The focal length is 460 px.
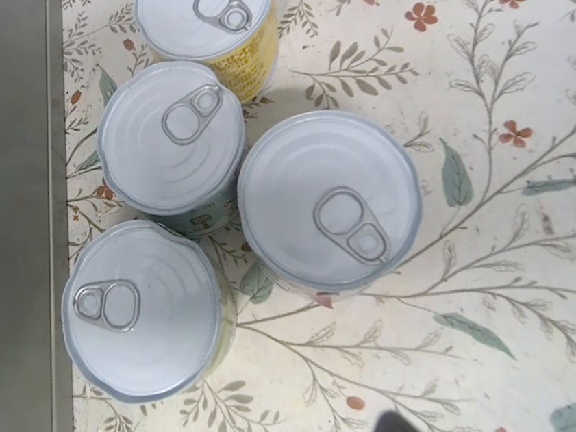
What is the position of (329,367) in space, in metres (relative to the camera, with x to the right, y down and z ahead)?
(0.016, 0.071, 0.256)

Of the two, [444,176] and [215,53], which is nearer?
[215,53]

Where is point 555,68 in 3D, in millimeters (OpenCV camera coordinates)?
(132, -74, 288)

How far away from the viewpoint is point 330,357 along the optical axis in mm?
257

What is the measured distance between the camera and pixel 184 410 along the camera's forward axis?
0.821 ft

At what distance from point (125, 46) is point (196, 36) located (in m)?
0.095

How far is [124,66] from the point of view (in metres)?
0.293

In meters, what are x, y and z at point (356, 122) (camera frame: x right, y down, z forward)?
(0.026, -0.039, 0.218)

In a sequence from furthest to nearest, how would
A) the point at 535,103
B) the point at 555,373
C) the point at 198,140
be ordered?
the point at 535,103, the point at 555,373, the point at 198,140

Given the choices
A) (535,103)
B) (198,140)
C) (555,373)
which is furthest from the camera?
(535,103)

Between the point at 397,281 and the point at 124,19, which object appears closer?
the point at 397,281

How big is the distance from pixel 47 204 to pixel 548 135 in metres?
0.272

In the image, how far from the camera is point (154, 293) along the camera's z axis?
0.203m

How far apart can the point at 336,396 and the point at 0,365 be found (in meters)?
0.165

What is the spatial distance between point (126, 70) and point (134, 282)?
15.6 cm

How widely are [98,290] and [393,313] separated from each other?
14.9 centimetres

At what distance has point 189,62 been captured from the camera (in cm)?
22.4

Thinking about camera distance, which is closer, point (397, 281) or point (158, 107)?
point (158, 107)

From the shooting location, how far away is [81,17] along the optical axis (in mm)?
302

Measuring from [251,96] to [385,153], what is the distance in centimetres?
9.9

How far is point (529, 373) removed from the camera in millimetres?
258

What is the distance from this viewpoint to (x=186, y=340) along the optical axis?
0.199 m

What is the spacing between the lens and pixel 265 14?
0.757 ft
